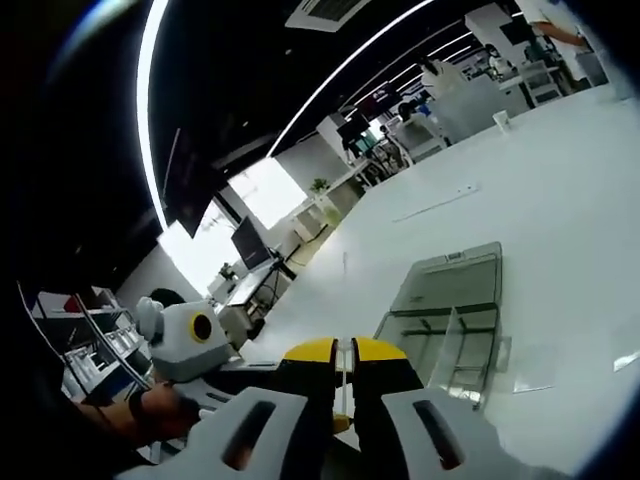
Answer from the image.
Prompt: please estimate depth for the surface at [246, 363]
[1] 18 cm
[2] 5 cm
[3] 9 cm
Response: 1

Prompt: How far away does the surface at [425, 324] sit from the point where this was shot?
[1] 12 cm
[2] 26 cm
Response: 2

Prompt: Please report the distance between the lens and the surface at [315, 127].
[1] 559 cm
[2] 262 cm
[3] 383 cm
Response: 1

